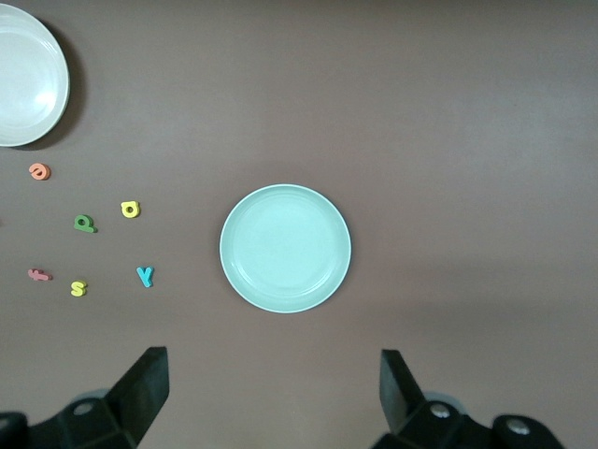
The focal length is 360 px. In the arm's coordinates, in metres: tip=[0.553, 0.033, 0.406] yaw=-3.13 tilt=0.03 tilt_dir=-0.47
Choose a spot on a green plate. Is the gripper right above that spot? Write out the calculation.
Green plate: pixel (285, 248)
Where the gripper would land: (299, 238)
Gap right in the image ≈ -0.023 m
Gap up in the image ≈ -0.017 m
Image right, in the arm's axes = (cos(yaw), sin(yaw)) = (cos(-3.13), sin(-3.13)) = (-1.000, -0.012)
Image up, in the arm's axes = (-sin(yaw), cos(yaw)) = (0.012, -1.000)
Move = gap right * image right + gap up * image up = -0.023 * (-1.000, -0.012) + (-0.017) * (0.012, -1.000) = (0.023, 0.017) m
New position = tip + move = (0.553, 0.033) + (0.023, 0.017) = (0.576, 0.050) m
Length of the move = sqrt(0.023^2 + 0.017^2) = 0.029 m
Lined up (within 0.02 m)? 0.029 >= 0.02, so no
